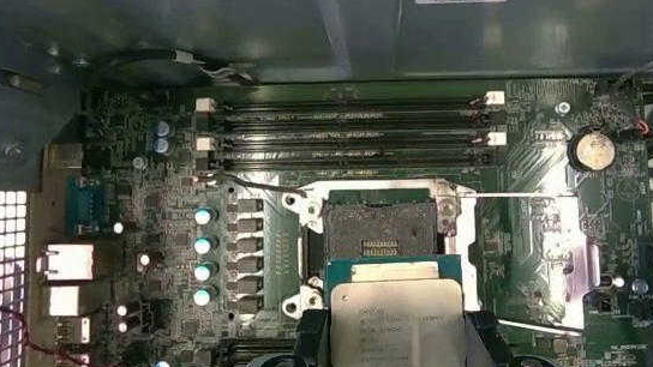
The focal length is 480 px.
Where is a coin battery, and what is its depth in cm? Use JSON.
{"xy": [594, 150], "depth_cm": 24.6}
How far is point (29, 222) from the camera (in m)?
0.220
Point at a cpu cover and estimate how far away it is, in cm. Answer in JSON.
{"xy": [451, 214], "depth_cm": 24.3}
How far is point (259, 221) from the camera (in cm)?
25.0
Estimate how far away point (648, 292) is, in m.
0.246
